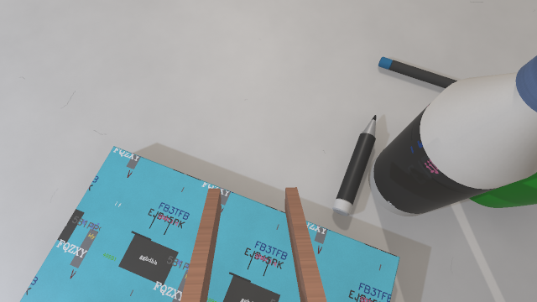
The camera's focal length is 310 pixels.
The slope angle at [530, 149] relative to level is 61 degrees.
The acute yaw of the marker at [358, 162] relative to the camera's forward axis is 22 degrees.
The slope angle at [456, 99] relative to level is 61 degrees.
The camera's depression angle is 69 degrees.
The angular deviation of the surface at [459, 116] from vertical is 29 degrees.
